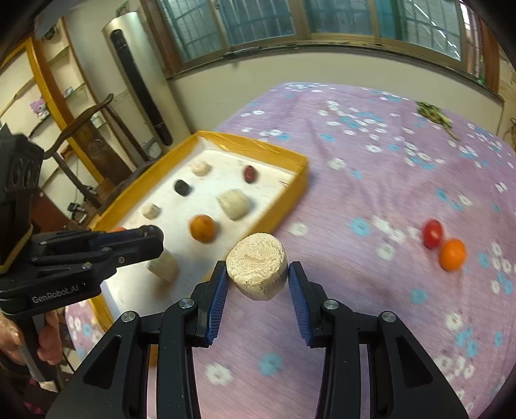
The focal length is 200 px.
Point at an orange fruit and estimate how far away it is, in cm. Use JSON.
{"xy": [203, 227], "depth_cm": 21.9}
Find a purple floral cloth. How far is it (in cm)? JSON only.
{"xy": [386, 169], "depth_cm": 23.8}
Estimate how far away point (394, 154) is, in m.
0.253
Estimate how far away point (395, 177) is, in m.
0.224
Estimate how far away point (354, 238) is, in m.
0.192
